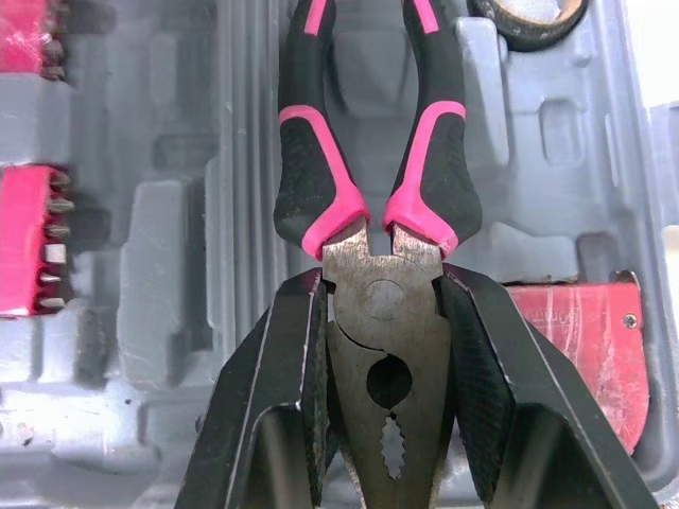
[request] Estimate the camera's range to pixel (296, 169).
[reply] 98 mm.
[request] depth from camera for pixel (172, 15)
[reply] 154 mm.
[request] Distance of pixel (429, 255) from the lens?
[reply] 91 mm.
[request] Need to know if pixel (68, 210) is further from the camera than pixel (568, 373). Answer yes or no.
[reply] Yes.
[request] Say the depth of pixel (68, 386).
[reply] 136 mm.
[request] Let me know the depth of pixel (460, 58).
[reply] 123 mm.
